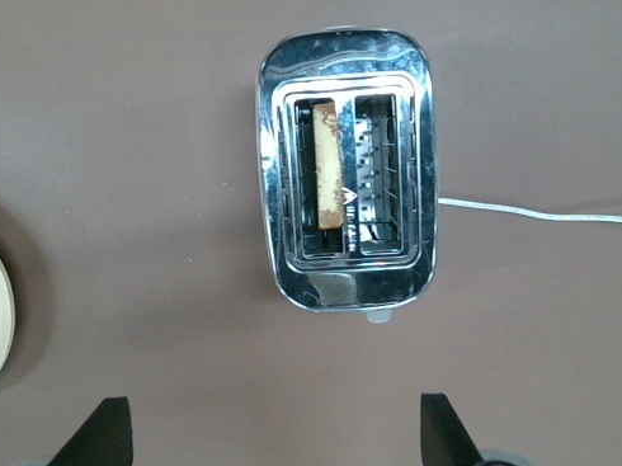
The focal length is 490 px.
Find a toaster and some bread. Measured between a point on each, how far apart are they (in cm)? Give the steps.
Toaster: at (348, 65), depth ≈ 40.9 cm
Bread: at (328, 166), depth ≈ 42.7 cm
Difference across the image ≈ 8.4 cm
Depth difference = 42.7 − 40.9 = 1.8 cm
Straight-line distance = √(difference across the image² + depth difference²) = √(8.4² + 1.8²) = 8.6 cm
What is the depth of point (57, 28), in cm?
58.6
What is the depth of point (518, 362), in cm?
63.9
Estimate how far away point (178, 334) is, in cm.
65.0
